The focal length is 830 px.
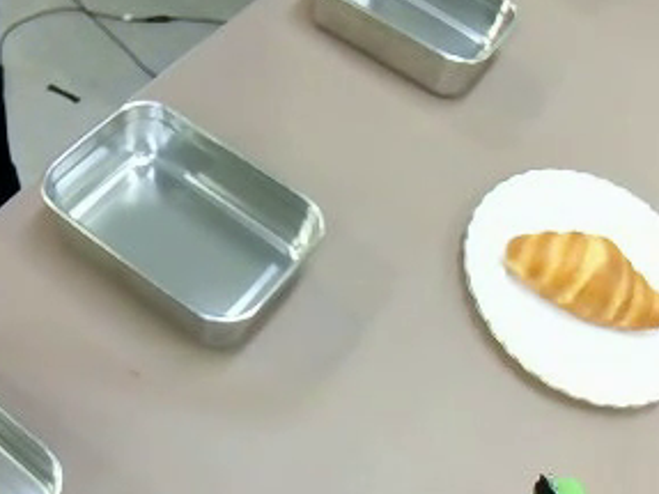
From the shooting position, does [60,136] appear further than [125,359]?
Yes

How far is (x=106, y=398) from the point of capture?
0.538 metres

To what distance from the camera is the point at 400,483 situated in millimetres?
549

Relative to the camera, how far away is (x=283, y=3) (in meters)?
0.804

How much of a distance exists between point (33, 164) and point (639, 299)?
1428 mm

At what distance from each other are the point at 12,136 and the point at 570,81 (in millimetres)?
1341

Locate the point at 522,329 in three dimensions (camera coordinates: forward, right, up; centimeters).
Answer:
(62.6, 14.9, -6.2)

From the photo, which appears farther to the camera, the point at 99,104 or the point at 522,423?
the point at 99,104

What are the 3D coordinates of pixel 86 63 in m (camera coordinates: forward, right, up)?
(1.924, -0.580, 0.451)

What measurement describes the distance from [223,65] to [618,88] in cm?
41.3

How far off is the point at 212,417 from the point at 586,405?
285 mm

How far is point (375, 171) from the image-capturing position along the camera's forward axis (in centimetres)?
70.1

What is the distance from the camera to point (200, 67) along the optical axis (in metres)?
0.732

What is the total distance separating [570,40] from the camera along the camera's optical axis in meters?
0.868

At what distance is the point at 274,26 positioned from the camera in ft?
2.558

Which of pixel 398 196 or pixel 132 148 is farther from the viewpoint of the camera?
pixel 398 196

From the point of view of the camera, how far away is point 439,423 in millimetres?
580

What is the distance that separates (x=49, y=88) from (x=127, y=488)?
60.78 inches

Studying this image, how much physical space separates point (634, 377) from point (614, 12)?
487mm

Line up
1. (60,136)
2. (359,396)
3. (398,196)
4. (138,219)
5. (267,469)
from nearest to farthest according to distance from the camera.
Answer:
1. (267,469)
2. (359,396)
3. (138,219)
4. (398,196)
5. (60,136)

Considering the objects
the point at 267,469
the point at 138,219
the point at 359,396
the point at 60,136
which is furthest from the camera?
the point at 60,136

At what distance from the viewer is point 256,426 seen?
0.552 m

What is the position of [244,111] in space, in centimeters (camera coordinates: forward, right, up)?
(70.9, -7.2, 11.7)
